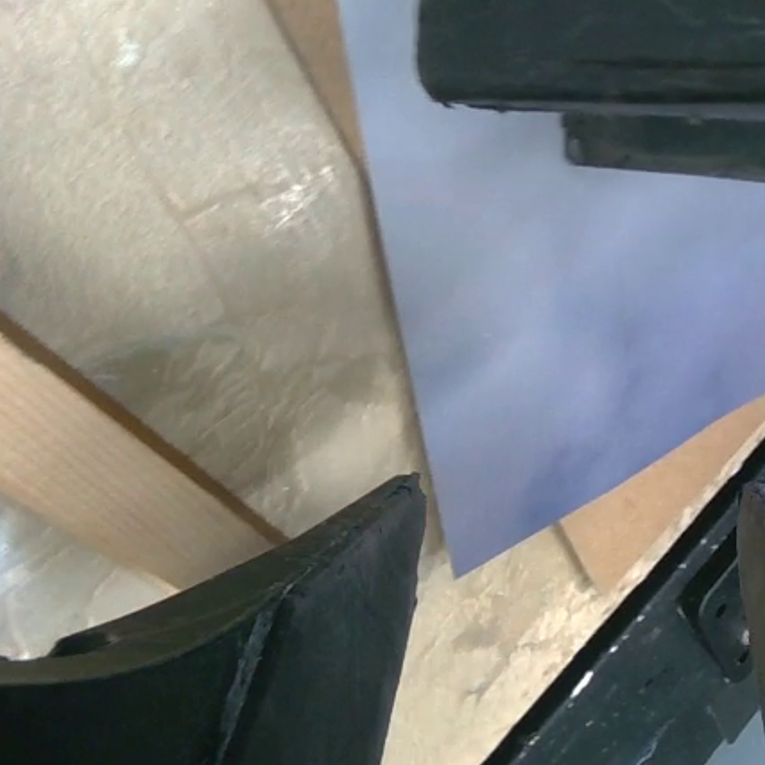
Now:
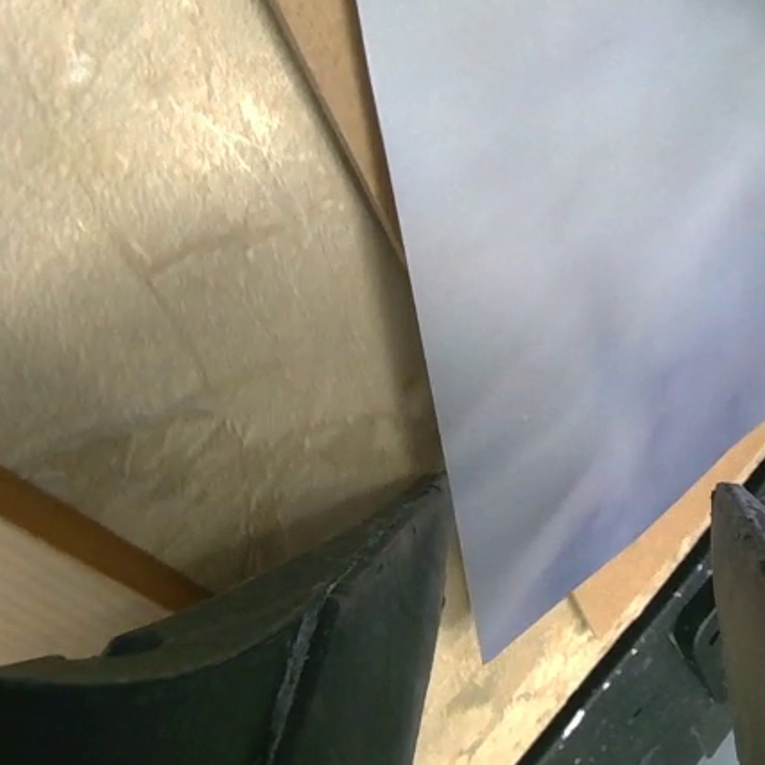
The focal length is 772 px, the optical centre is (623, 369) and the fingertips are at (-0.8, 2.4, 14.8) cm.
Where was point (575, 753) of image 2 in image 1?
[587, 715]
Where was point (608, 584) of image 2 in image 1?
[608, 542]
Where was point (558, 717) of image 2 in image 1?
[565, 674]
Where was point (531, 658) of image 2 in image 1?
[534, 608]
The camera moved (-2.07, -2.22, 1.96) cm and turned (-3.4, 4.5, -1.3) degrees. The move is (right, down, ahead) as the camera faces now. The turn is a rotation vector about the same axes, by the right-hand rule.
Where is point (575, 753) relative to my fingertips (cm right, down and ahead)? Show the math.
Match in image 1: (587, 715)
Lens distortion: small
With the camera's turn undone = (587, 715) rotated by (3.4, -4.5, 1.3) degrees = (520, 662)
Parallax in y = 662 − 753 = -91 px
Pixels from centre = 662 − 369 = 293 px
Depth = (focal length × move down − pixels from centre × move ahead) ÷ parallax = (772 × (-2.22) − 293 × 1.96) ÷ (-91) = (-1713.84 − 574.28) ÷ (-91) = -2288.12 ÷ (-91) = 25.1 cm
Right of the camera = (x − centre x) × depth ÷ focal length = (575 − 623) × 25.1 ÷ 772 = -1.6 cm
Down from the camera = (y − centre y) × depth ÷ focal length = (753 − 369) × 25.1 ÷ 772 = 12.5 cm
Offset = (right, down, depth) − fingertips = (-1.6, 12.5, 25.1) − (-0.8, 2.4, 14.8) = (-0.8, 10.1, 10.3) cm
Between the fingers? no
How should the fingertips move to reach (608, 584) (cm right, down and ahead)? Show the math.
Match in image 1: (608, 542)
Lens distortion: small
With the camera's turn undone = (608, 542) rotated by (3.4, -4.5, 1.3) degrees = (544, 494)
Parallax in y = 494 − 584 = -90 px
Pixels from centre = 494 − 369 = 125 px
Depth = (focal length × move down − pixels from centre × move ahead) ÷ parallax = (772 × (-2.22) − 125 × 1.96) ÷ (-90) = (-1713.84 − 245) ÷ (-90) = -1958.84 ÷ (-90) = 21.8 cm
Right of the camera = (x − centre x) × depth ÷ focal length = (608 − 623) × 21.8 ÷ 772 = -0.4 cm
Down from the camera = (y − centre y) × depth ÷ focal length = (584 − 369) × 21.8 ÷ 772 = 6.1 cm
Offset = (right, down, depth) − fingertips = (-0.4, 6.1, 21.8) − (-0.8, 2.4, 14.8) = (0.4, 3.7, 7.0) cm
Between the fingers? no
